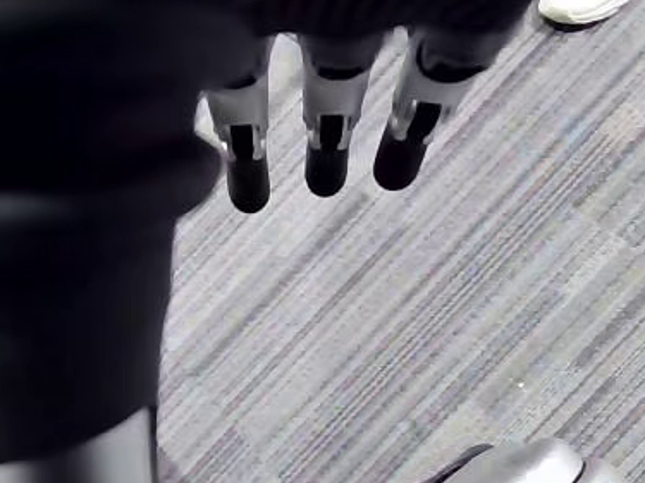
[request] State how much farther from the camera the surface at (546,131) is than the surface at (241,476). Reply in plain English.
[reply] Relative to the camera, the surface at (546,131) is deeper than the surface at (241,476) by 102 mm.
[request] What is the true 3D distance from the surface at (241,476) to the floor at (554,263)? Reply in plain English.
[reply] The segment joining the surface at (241,476) and the floor at (554,263) has a length of 428 mm.
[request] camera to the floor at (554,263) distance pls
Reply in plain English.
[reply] The floor at (554,263) appears at a camera distance of 610 mm.
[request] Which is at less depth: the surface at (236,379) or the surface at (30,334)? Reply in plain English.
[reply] Of the surface at (236,379) and the surface at (30,334), the shallower in depth is the surface at (30,334).
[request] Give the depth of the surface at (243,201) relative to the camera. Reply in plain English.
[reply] The camera sees the surface at (243,201) at a depth of 200 mm.
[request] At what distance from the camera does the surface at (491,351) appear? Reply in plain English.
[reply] From the lens, the surface at (491,351) is about 584 mm away.
